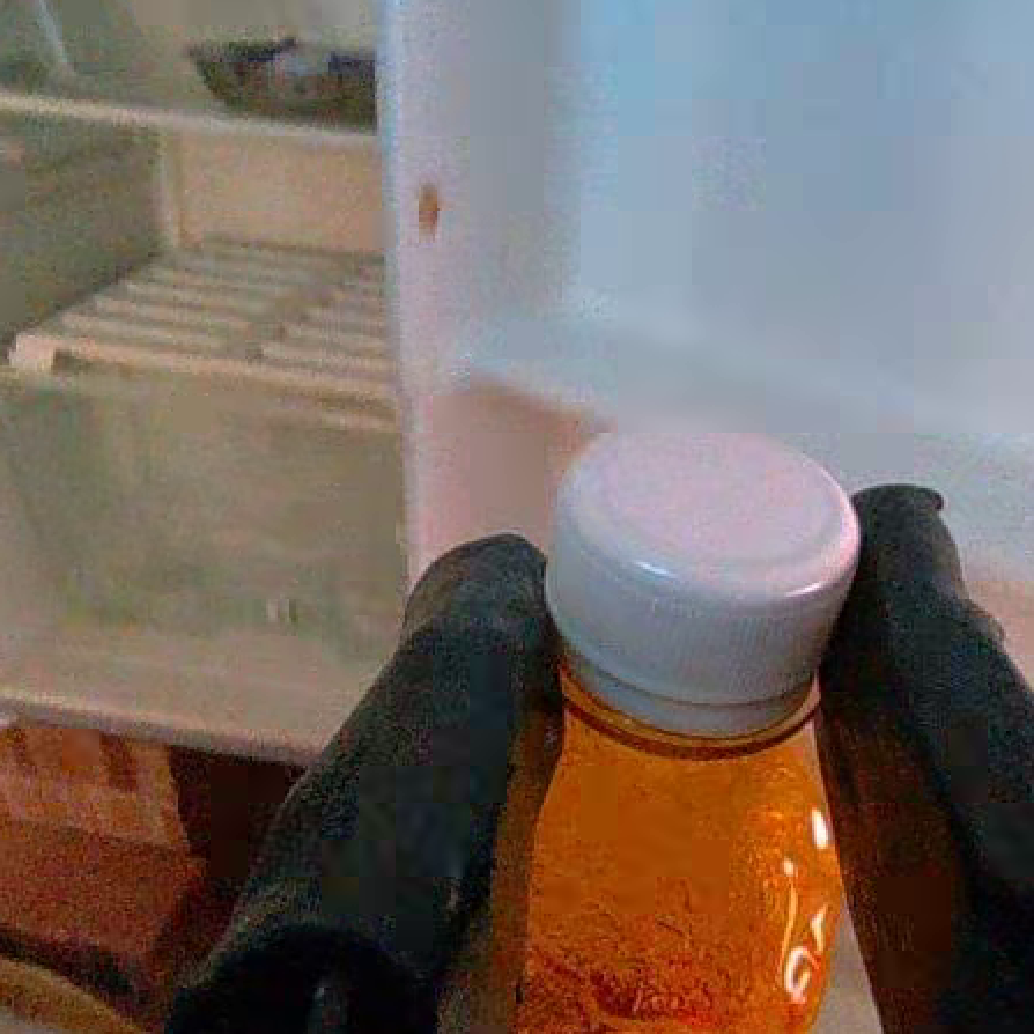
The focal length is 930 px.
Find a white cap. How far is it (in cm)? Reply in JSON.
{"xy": [706, 544], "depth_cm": 7.8}
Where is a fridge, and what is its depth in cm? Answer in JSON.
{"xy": [1000, 248], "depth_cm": 24.8}
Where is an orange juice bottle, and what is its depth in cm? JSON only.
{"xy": [688, 900], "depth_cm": 10.0}
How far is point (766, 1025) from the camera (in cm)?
11.0
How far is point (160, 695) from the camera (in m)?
0.692
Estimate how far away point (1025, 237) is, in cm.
24.3
